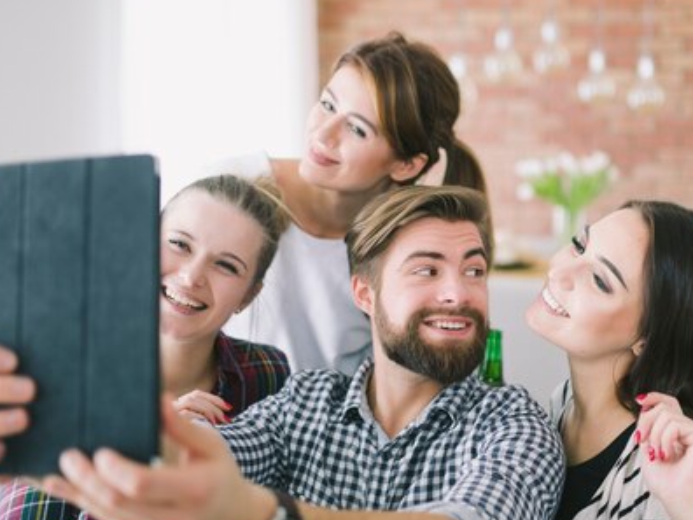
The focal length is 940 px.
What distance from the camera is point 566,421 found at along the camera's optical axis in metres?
1.60

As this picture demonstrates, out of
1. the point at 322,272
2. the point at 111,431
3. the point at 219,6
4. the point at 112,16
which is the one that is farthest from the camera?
the point at 219,6

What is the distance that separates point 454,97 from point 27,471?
1521 mm

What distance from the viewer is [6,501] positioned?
1.53 meters

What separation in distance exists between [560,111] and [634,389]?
4255 mm

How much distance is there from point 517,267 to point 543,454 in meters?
3.01

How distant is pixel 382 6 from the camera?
5.97 m

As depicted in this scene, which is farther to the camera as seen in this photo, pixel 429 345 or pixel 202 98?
pixel 202 98

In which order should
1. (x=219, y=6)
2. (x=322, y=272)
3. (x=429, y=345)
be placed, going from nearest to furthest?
1. (x=429, y=345)
2. (x=322, y=272)
3. (x=219, y=6)

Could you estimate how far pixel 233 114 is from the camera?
206 inches

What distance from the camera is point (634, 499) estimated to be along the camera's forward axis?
129 centimetres

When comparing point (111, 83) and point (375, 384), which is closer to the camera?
point (375, 384)

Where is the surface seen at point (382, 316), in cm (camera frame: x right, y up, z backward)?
(6, -9, -148)

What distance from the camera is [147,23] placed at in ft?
14.9

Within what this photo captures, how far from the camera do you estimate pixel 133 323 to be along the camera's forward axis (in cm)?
78

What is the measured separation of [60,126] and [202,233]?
2.65m

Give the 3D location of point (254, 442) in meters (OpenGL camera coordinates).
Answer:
(-0.14, -0.27, -1.44)

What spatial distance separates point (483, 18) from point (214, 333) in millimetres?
4491

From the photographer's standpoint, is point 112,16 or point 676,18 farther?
point 676,18

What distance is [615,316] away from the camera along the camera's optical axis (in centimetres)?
147

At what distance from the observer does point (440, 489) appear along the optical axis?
4.48ft

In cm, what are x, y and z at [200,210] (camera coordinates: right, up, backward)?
(-26, 9, -167)

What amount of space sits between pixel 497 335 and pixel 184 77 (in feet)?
11.0
